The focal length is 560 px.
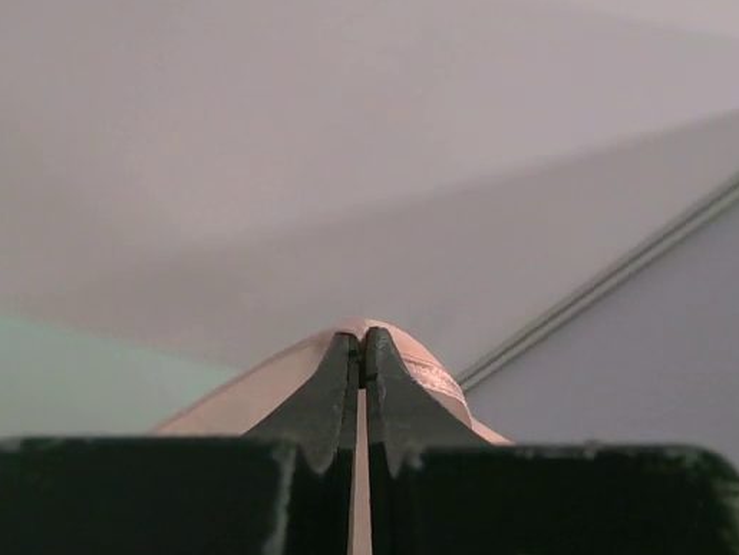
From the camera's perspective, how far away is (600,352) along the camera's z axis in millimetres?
925

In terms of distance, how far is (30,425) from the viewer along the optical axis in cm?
52.6

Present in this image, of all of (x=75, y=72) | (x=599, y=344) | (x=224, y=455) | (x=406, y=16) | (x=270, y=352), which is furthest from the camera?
(x=599, y=344)

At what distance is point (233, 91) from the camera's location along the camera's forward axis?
0.475 metres

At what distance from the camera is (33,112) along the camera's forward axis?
0.436 m

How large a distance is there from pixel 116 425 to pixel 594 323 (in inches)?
29.30

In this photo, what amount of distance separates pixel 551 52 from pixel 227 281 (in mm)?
433

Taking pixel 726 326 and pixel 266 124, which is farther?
pixel 726 326

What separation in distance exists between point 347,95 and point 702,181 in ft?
1.971

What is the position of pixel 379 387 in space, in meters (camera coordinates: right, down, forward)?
(0.002, 0.020, 0.102)

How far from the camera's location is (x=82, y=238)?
0.545 m

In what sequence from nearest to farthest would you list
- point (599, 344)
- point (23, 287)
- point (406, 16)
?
point (406, 16), point (23, 287), point (599, 344)

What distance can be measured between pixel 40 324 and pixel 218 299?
0.192m

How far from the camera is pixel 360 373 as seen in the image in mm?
113

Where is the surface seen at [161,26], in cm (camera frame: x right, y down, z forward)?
(-15.8, -19.1, 41.7)

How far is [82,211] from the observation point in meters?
0.520

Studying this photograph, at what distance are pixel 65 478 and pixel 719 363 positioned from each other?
0.950 m

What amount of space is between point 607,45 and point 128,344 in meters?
0.636

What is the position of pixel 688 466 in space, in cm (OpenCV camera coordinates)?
(1.9, 1.1, 3.3)

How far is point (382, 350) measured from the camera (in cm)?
12.5

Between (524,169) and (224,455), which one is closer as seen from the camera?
(224,455)

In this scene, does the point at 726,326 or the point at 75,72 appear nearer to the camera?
the point at 75,72

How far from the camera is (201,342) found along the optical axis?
732 millimetres
